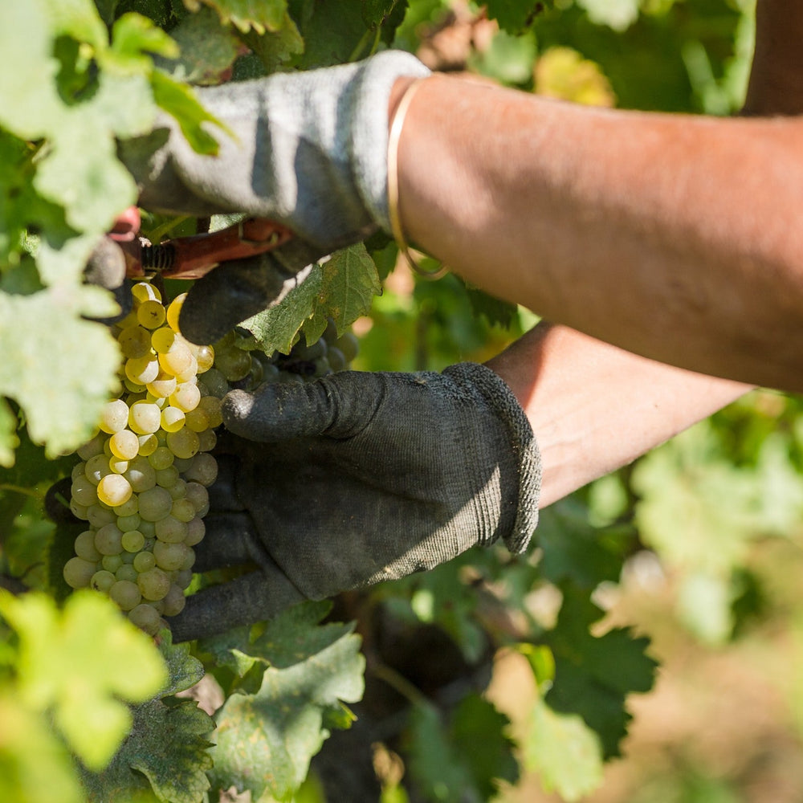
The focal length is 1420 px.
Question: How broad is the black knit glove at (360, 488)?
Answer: 4.1in.

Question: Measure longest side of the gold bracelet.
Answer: 2.7in.

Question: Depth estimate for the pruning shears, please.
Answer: 22.5in.

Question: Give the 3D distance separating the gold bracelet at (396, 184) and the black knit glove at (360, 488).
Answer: 8.3in.

